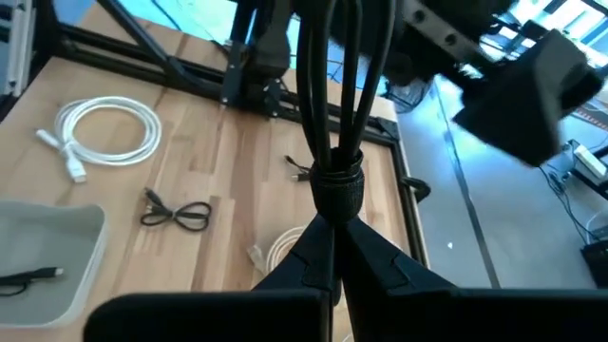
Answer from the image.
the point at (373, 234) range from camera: 0.09 meters
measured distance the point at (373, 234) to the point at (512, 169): 3.15 meters
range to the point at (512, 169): 2.70 meters
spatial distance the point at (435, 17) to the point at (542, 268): 2.63 meters
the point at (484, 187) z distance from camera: 2.39 meters
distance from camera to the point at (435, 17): 0.16 meters
